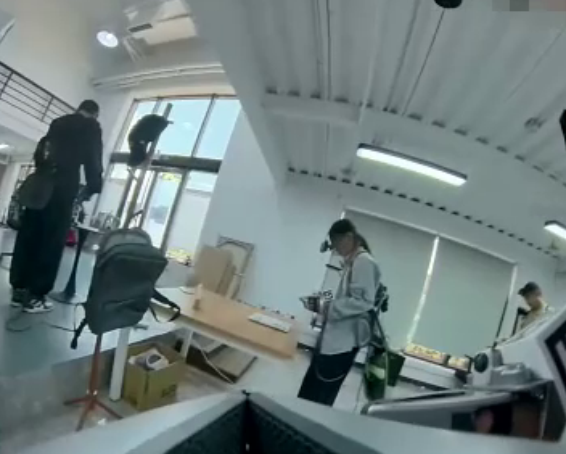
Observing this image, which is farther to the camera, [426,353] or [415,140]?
[426,353]

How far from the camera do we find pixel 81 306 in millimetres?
1613

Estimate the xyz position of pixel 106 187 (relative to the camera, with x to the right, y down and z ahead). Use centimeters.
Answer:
(-432.8, -115.3, 518.0)

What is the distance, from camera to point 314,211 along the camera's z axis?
409.9 cm

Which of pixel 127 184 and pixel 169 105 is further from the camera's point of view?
pixel 127 184

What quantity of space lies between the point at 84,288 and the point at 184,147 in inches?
152.51

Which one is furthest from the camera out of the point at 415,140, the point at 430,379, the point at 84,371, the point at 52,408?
the point at 430,379

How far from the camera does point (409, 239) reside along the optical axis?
391.8 centimetres

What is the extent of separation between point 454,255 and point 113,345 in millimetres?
4762

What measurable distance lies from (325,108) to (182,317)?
2292mm

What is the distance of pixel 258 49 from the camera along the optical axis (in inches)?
77.11

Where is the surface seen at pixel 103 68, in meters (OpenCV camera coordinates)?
(-4.489, -4.484, 5.012)

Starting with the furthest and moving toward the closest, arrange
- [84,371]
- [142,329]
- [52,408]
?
[142,329]
[84,371]
[52,408]

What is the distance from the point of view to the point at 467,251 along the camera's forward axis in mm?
3740

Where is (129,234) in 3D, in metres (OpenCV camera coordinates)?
(-0.623, 0.012, 0.875)

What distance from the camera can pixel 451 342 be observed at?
3.429 metres

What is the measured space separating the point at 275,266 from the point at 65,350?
10.606ft

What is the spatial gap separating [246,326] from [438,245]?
12.507 ft

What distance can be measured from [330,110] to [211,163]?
3.096 m

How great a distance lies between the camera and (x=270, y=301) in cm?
382.5

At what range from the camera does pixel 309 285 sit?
382.6cm

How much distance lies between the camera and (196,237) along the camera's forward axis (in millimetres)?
4574

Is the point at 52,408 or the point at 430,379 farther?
the point at 430,379
